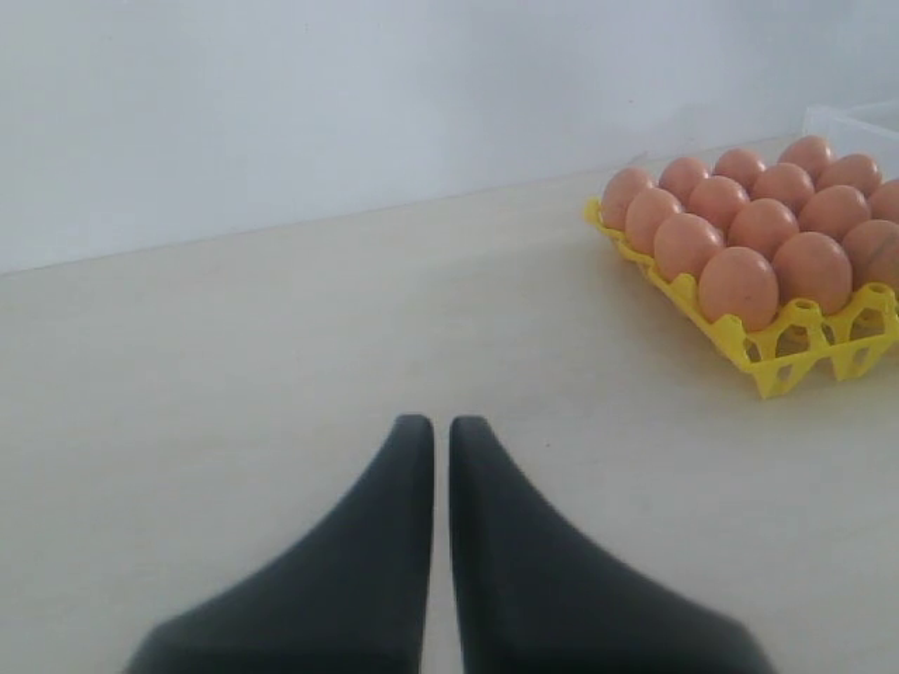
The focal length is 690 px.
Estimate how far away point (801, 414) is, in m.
0.376
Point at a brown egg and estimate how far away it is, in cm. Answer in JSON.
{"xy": [738, 281], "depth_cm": 37.6}
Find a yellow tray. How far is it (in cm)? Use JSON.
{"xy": [778, 354], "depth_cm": 38.4}
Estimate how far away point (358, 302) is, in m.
0.537
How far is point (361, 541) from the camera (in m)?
0.075
